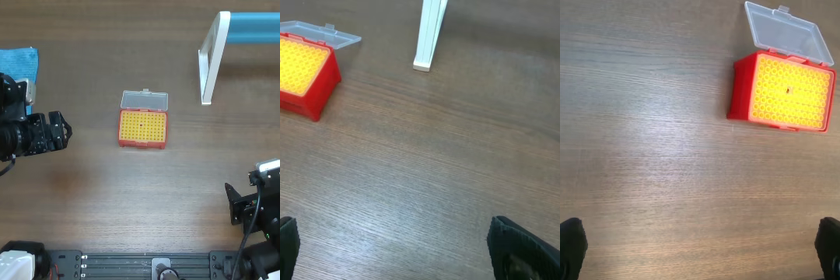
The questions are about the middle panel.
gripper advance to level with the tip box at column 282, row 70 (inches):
9.8
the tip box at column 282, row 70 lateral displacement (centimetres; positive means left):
14.3
